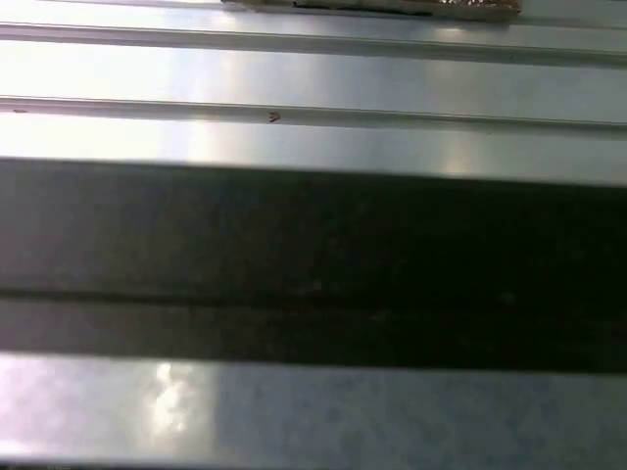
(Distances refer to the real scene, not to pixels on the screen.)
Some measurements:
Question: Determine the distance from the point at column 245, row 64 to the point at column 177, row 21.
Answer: Close to 4.3 cm.

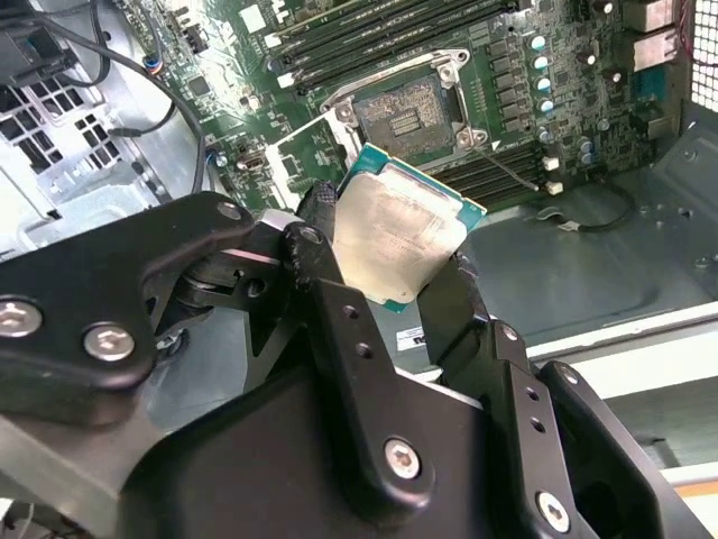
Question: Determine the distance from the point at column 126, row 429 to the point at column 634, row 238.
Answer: Close to 29.7 cm.

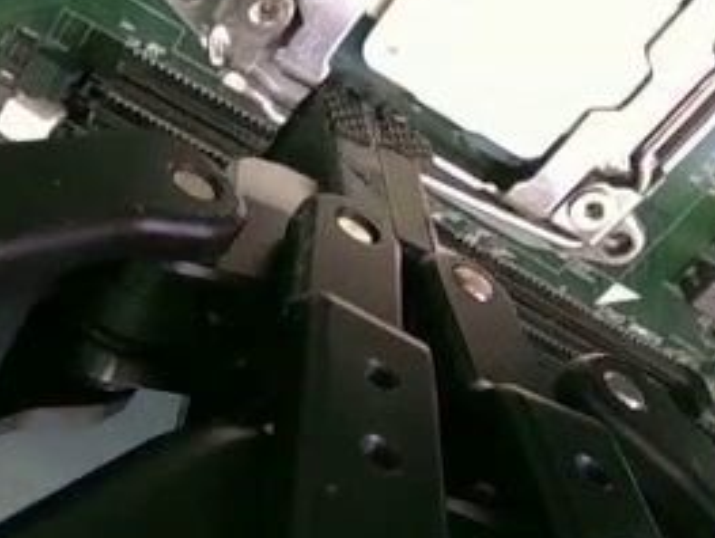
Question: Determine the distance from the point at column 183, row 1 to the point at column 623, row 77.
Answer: Close to 7.4 cm.

